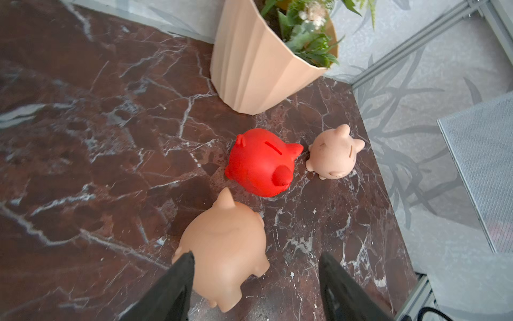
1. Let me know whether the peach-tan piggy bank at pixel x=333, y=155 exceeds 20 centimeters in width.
no
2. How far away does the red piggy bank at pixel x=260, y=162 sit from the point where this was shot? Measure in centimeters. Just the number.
27.3
